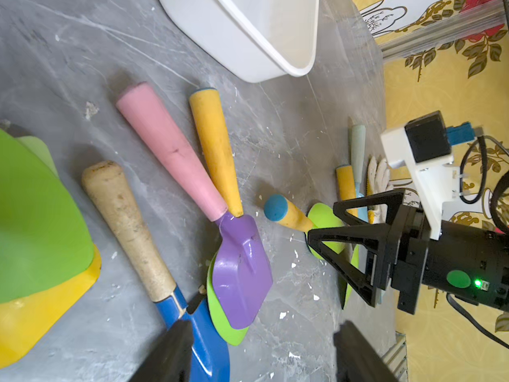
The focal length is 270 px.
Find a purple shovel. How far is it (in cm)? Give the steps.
Location: (241, 267)
Opposite edges: (143, 82), (260, 306)
Span in the image = sqrt((260 - 143)^2 + (306 - 82)^2) = 253 px
Physical span: about 19.5 cm
Distance = focal length * physical span / span in the image = 270 * 19.5 / 253 = 20.8 cm
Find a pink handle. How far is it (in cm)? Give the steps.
Location: (141, 106)
Opposite edges: (161, 162), (188, 142)
Span in the image = sqrt((188 - 161)^2 + (162 - 142)^2) = 34 px
Physical span: about 2.3 cm
Distance = focal length * physical span / span in the image = 270 * 2.3 / 34 = 18.3 cm
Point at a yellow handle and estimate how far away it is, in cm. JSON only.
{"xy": [206, 101], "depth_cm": 21.8}
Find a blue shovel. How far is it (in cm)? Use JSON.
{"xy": [106, 184], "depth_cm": 15.5}
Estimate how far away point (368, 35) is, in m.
0.682
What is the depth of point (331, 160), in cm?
44.0
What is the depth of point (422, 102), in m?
0.744
